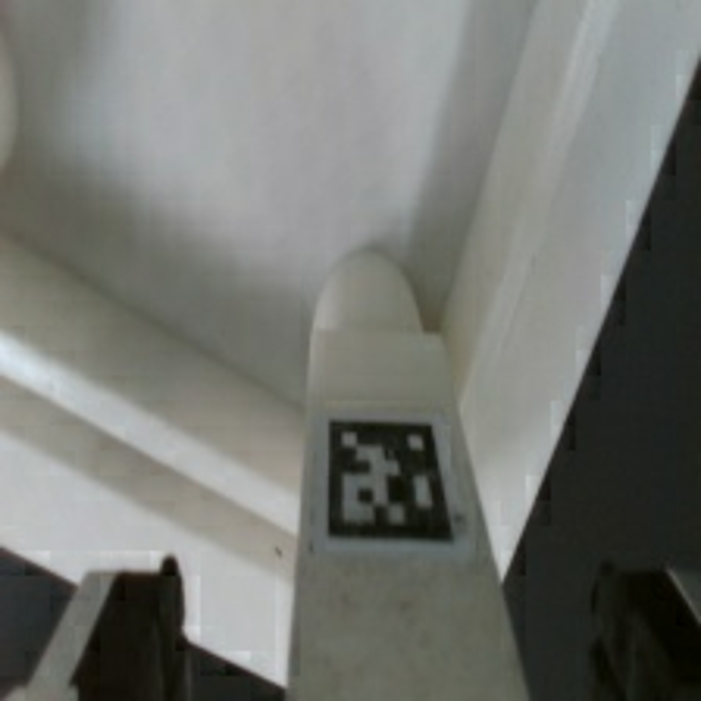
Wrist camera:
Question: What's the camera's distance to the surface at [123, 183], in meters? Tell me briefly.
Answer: The surface at [123, 183] is at a depth of 0.133 meters.

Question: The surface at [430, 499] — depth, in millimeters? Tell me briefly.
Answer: Along the camera's viewing axis, the surface at [430, 499] is 83 millimeters out.

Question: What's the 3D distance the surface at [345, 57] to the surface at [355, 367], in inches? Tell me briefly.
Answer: The distance of the surface at [345, 57] from the surface at [355, 367] is about 2.0 inches.

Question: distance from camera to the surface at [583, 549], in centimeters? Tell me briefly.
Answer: Seen from the camera, the surface at [583, 549] lies at a depth of 17.1 centimeters.

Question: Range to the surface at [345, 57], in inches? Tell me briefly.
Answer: In camera coordinates, the surface at [345, 57] has a depth of 5.0 inches.

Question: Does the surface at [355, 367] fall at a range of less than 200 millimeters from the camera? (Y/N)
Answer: Y

